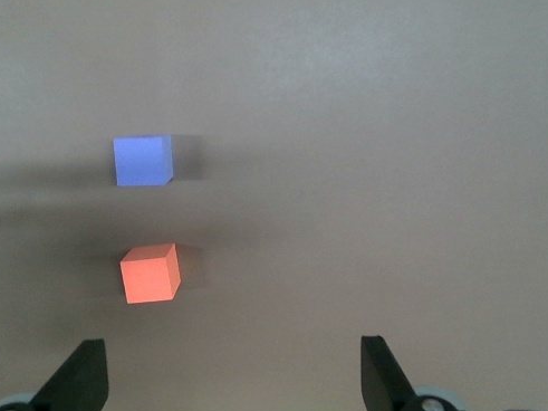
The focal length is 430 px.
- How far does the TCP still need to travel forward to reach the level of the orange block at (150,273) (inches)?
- about 15.7 inches
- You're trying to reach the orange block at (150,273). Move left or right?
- left
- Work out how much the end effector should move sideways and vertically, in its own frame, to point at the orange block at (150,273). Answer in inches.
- left 5.3 inches, down 3.9 inches
